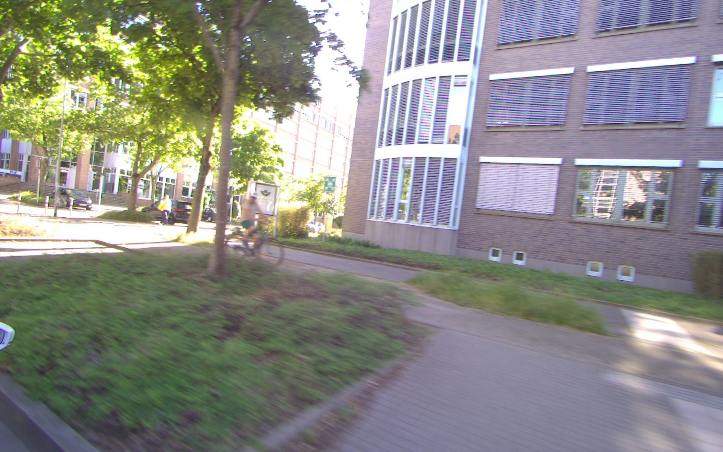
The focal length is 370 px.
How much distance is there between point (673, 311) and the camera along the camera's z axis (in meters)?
8.82

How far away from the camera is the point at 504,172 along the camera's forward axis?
52.7 ft

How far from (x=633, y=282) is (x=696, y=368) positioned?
1056 centimetres

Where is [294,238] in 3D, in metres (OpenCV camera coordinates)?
(-3.13, 0.10, 16.90)

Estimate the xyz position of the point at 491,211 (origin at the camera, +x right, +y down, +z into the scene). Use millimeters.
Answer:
(5709, -1044, 16505)

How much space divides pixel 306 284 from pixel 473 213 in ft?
42.9

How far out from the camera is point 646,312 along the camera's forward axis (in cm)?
869

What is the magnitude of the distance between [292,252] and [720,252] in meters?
13.3

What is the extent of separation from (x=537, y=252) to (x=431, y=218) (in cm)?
458

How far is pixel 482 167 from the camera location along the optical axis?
653 inches

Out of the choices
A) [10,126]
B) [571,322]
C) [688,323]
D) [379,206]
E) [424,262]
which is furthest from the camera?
[10,126]

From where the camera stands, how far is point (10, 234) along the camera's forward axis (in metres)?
9.37

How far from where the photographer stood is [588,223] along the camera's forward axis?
14518 millimetres

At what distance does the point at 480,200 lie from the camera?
54.2ft

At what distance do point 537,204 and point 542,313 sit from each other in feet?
32.6

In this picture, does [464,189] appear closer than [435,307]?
No

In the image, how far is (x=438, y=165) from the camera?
1668 cm

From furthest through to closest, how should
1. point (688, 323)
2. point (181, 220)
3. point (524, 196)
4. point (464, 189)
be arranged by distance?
point (181, 220) → point (464, 189) → point (524, 196) → point (688, 323)

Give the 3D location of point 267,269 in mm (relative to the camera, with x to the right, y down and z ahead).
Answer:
(-1669, 554, 6464)

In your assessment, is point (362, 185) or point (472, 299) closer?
point (472, 299)

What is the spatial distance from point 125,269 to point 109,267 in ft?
0.77

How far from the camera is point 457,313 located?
21.3 ft

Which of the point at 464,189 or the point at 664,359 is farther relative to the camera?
the point at 464,189
